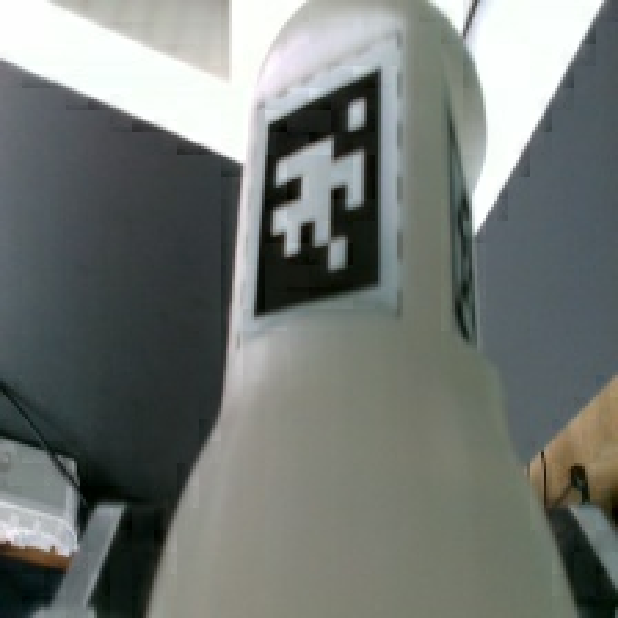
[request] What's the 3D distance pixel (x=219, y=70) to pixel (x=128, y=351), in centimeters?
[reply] 19.1
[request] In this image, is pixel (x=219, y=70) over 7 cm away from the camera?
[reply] yes
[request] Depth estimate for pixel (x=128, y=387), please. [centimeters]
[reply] 33.5
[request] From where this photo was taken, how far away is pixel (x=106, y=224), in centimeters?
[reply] 24.6
